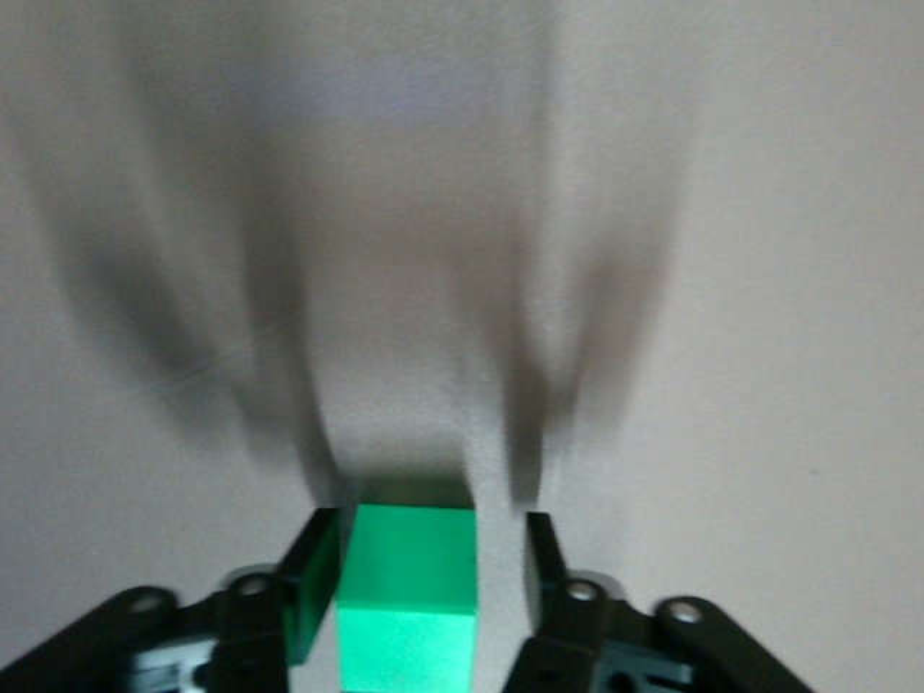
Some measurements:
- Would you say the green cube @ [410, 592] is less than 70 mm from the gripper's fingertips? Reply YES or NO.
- YES.
